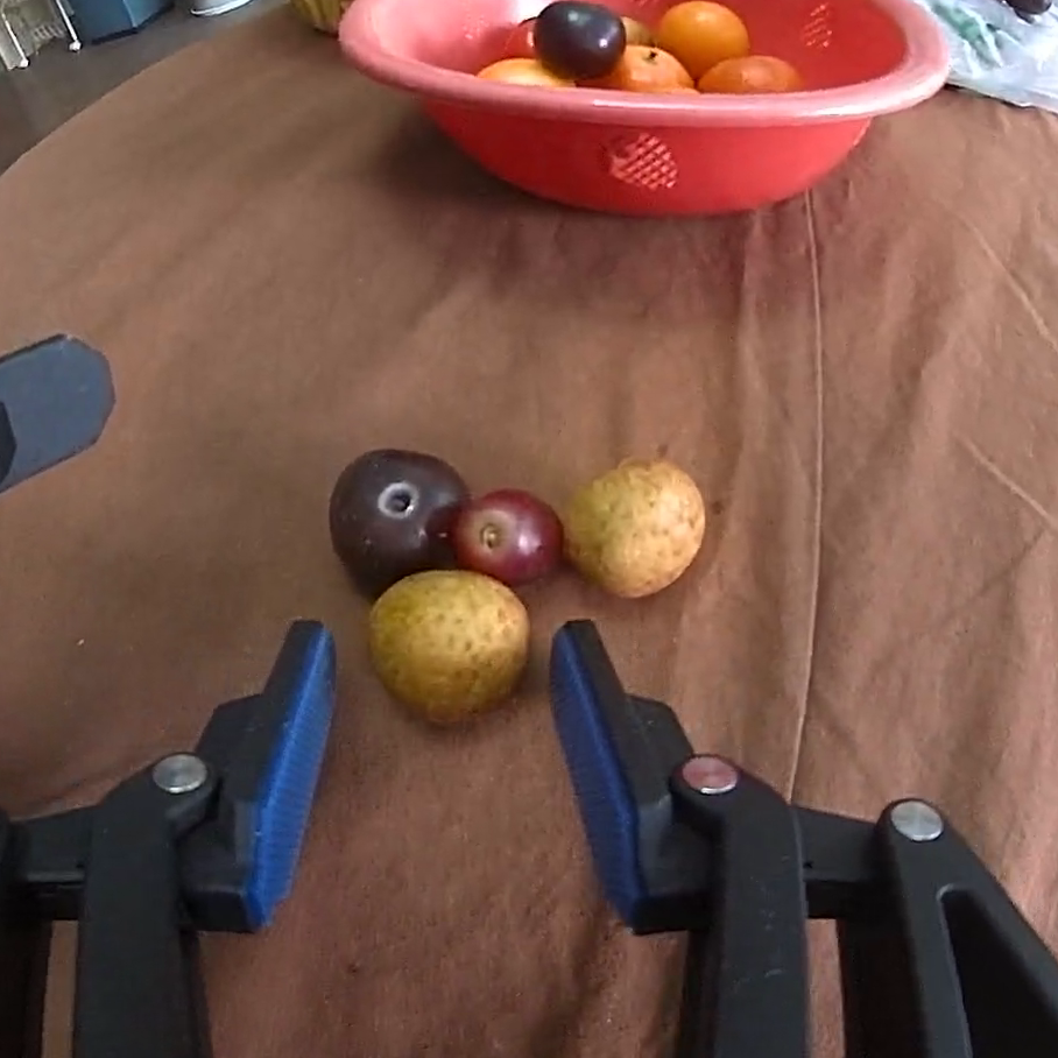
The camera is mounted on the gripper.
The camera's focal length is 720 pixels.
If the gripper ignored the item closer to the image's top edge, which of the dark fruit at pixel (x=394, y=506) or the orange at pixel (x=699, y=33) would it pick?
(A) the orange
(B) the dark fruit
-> (B) the dark fruit
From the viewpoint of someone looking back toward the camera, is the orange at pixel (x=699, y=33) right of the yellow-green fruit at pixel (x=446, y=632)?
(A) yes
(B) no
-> (B) no
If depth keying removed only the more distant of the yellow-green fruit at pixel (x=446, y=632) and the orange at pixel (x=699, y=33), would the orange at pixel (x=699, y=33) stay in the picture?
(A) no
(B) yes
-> (A) no
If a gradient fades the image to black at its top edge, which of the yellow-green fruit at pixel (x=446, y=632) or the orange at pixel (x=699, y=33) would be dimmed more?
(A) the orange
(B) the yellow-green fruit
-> (A) the orange
